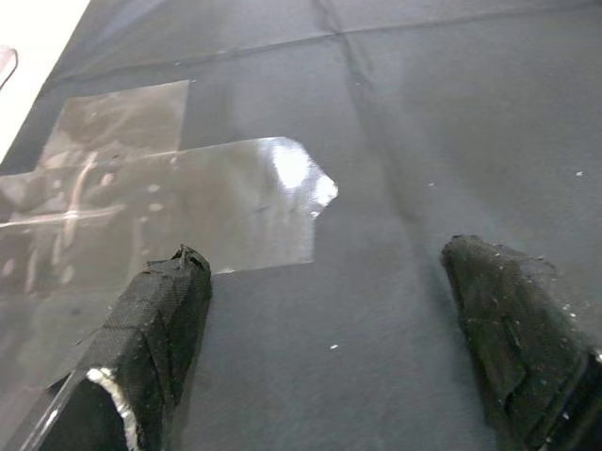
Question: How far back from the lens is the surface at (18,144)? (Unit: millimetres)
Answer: 165 mm

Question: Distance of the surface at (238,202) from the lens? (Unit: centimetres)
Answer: 12.9 cm

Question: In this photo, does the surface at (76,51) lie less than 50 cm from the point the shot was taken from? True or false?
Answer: True

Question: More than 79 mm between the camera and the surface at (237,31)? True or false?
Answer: True

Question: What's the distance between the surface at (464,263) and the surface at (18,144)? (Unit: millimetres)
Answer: 180 mm

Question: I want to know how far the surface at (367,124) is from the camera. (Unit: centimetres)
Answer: 14.4 cm

